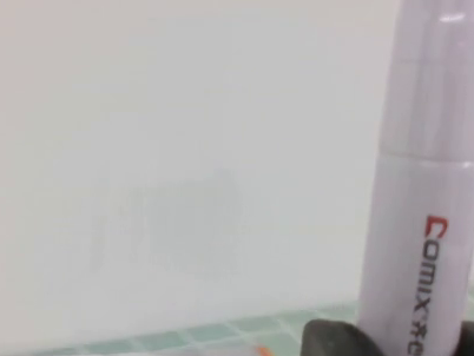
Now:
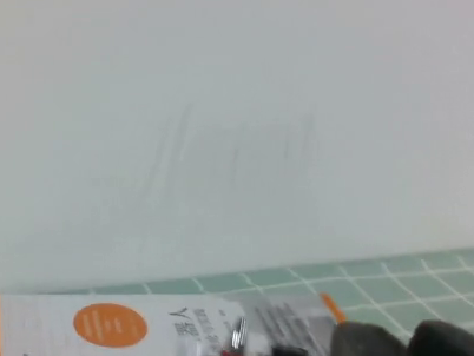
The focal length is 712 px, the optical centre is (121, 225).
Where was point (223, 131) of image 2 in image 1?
[148, 187]
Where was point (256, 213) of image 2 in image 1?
[189, 268]
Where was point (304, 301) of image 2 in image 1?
[241, 354]
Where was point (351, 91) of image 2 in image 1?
[272, 144]
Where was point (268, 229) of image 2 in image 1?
[202, 283]
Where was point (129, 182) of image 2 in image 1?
[56, 241]
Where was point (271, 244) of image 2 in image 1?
[207, 299]
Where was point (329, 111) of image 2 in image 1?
[252, 164]
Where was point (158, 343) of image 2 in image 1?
out of view
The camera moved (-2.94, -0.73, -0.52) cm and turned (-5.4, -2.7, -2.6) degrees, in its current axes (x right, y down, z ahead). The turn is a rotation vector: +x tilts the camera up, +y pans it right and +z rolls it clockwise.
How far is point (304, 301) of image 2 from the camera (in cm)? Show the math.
Match in image 1: (241, 354)
Lens distortion: small
Corrected for the turn = (241, 354) rotated by (5.4, 2.7, 2.6) degrees = (270, 293)
Disparity in x = 270 − 304 = -34 px
Pixels from centre = 270 − 121 = 149 px
Depth = (focal length × move right − pixels from centre × move ahead) ÷ disparity = (712 × (-2.94) − 149 × (-0.52)) ÷ (-34) = (-2093.28 − (-77.48)) ÷ (-34) = -2015.8 ÷ (-34) = 59.3 cm
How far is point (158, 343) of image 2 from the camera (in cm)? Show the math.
Match in image 1: out of view, so can't triangulate
Depth by eye ≈ 50.0 cm
